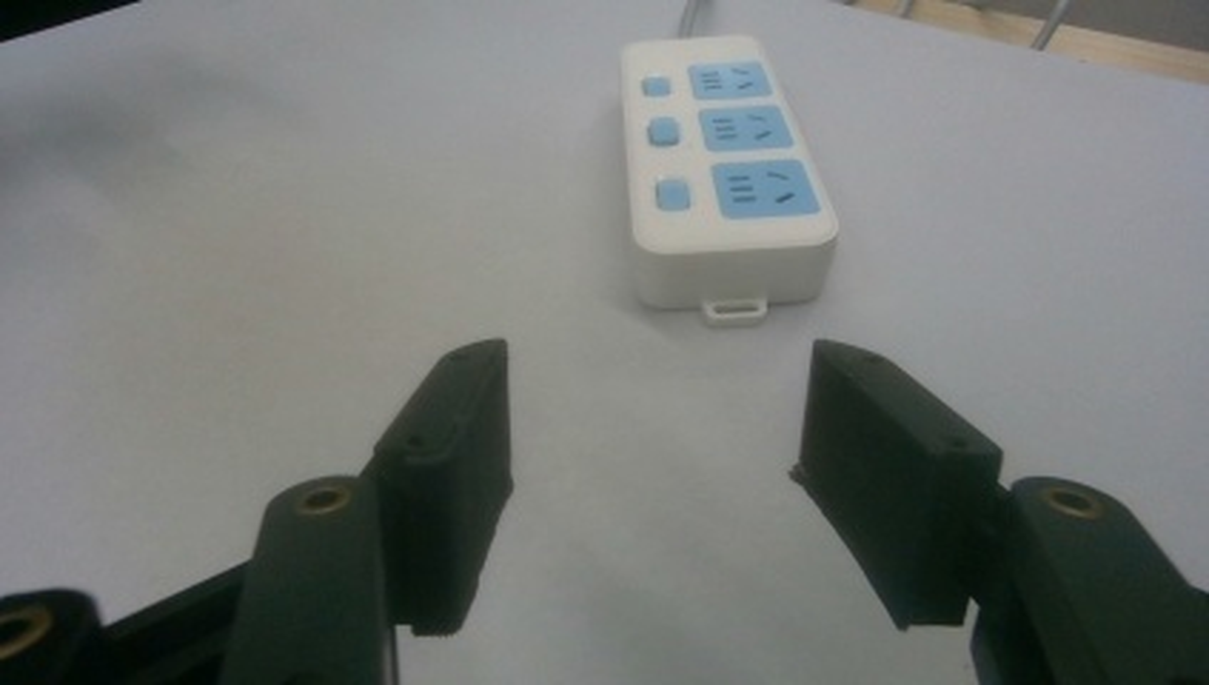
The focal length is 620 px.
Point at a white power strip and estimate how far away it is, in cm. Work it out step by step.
Position in the image: (731, 215)
Endpoints: (631, 187), (816, 175)
Size in pixels = √((816 − 631)² + (187 − 175)²) = 185 px
Actual size ≈ 6.9 cm
Depth = focal length × actual size / size in pixels = 620 × 6.9 / 185 = 23.1 cm
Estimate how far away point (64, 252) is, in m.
0.28
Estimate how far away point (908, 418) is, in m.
0.08
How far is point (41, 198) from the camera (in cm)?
30.7
